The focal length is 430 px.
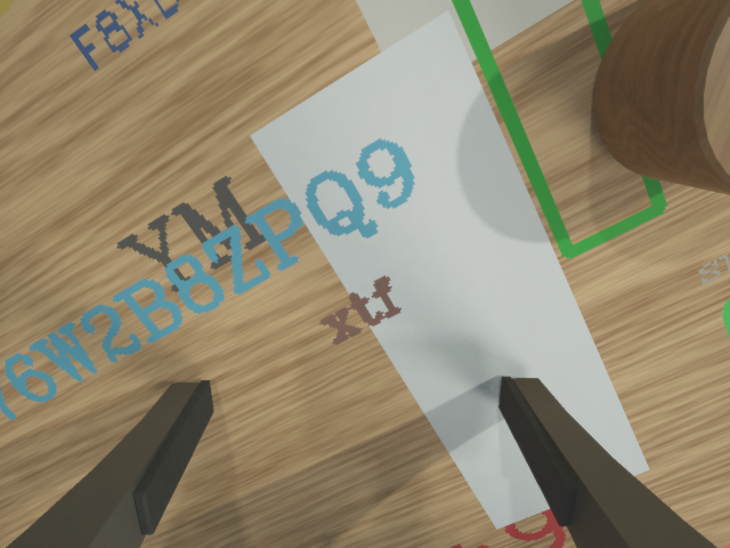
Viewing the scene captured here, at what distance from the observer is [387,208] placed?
9.5 centimetres

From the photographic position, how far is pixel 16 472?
4.78 inches

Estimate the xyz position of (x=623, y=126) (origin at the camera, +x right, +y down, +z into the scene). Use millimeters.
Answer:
(47, -27, 79)

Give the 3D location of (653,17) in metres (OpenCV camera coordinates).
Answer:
(0.048, -0.043, 0.072)

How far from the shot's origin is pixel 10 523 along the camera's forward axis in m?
0.128

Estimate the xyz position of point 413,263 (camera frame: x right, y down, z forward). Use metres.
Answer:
(0.011, -0.002, 0.099)

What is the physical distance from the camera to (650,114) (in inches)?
2.76

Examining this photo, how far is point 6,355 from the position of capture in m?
0.108

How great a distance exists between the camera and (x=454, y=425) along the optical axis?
0.115 m

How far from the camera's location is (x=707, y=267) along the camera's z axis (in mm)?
99

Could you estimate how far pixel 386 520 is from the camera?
0.415ft

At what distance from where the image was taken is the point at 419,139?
3.54 inches
